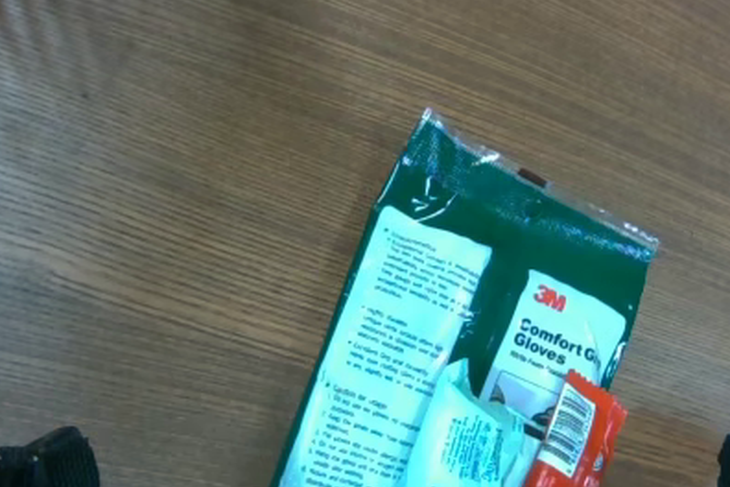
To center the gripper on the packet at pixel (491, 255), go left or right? right
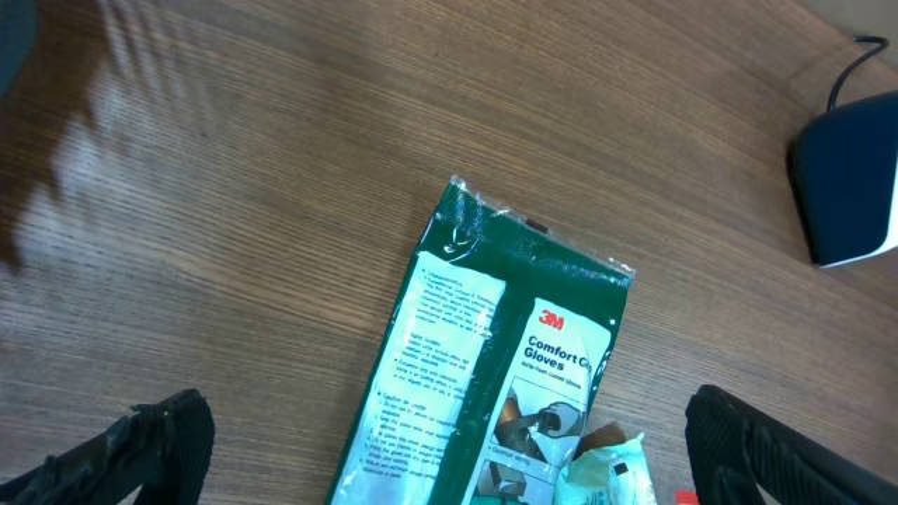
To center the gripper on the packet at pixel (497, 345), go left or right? right
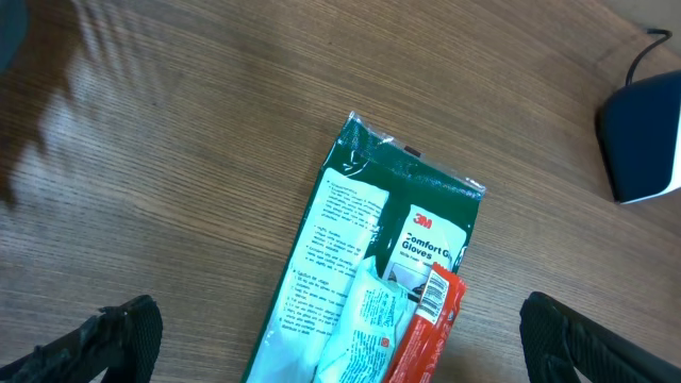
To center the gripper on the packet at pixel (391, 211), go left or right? right
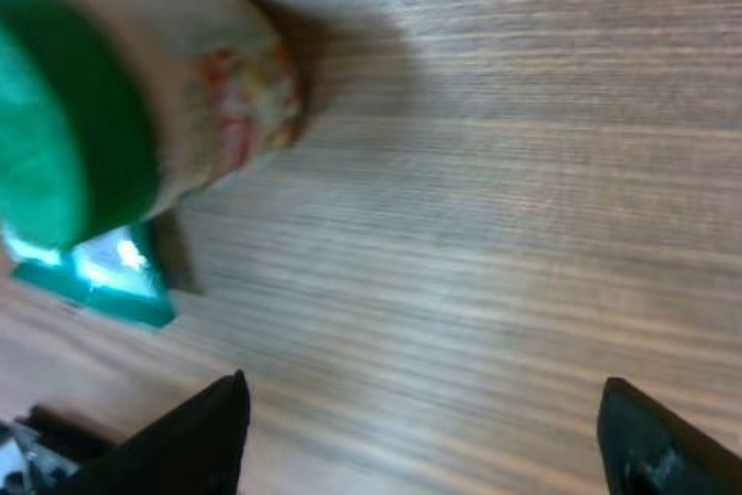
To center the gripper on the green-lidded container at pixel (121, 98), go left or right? left
